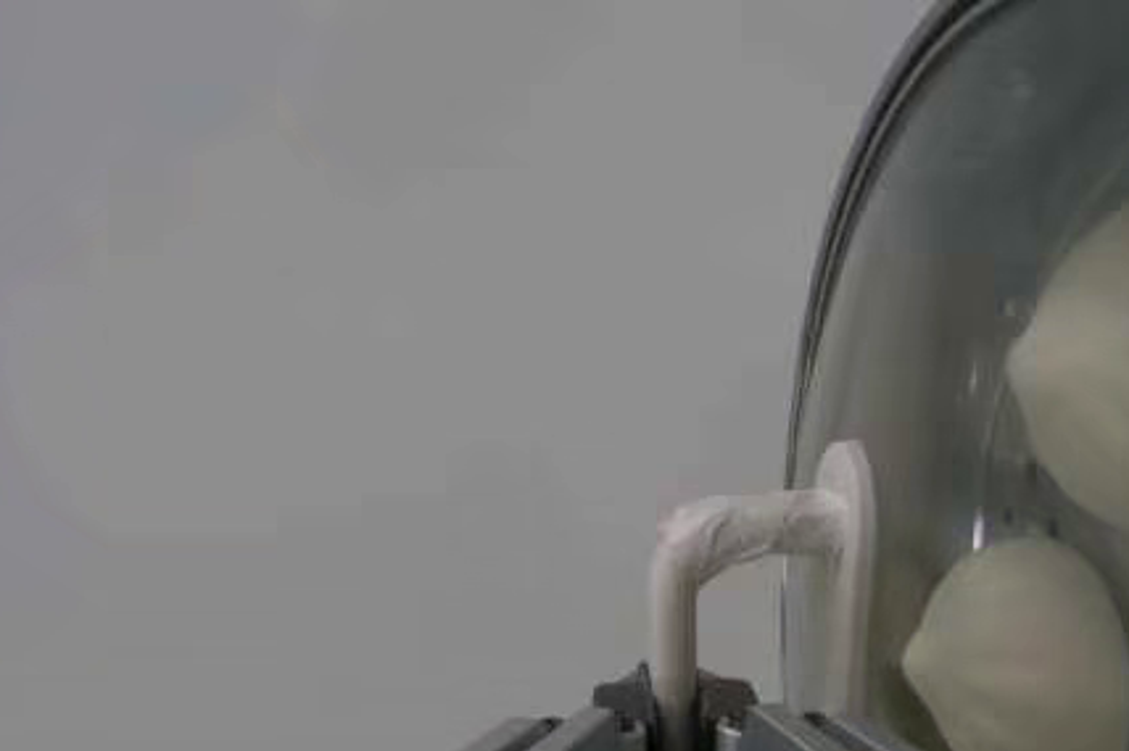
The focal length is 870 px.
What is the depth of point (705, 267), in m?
0.451
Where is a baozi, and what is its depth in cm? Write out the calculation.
Position in the image: (1016, 662)
Endpoints: (942, 729), (1120, 620)
Size in the image = sqrt((1120 - 942)^2 + (729 - 620)^2) = 209 px
True size ≈ 5.7 cm
Depth = focal length * true size / size in the image = 870 * 5.7 / 209 = 23.7 cm
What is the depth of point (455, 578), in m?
0.473
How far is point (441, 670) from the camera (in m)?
0.485
